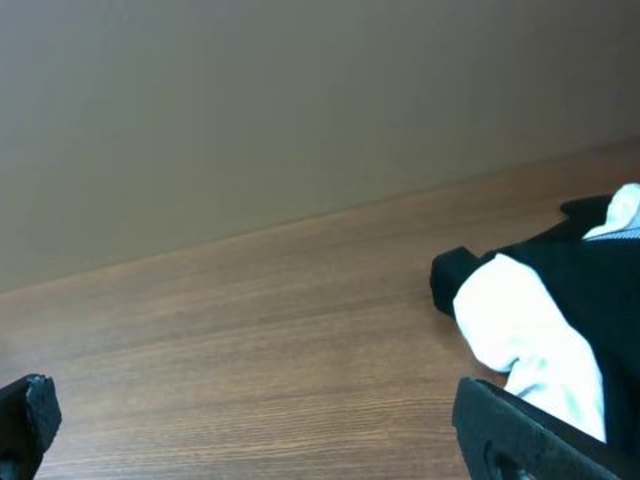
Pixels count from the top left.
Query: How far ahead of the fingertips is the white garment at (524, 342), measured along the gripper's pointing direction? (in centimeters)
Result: 15.9
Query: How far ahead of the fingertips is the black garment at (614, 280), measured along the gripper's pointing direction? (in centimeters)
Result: 20.8
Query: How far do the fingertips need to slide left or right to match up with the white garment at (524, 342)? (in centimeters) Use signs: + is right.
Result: 17.6
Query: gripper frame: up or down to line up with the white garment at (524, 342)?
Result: down
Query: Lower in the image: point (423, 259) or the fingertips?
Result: the fingertips
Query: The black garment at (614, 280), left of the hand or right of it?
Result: right
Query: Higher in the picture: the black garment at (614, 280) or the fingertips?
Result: the black garment at (614, 280)
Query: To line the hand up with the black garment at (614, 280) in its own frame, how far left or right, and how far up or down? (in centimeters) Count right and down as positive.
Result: 26.6, 9.1
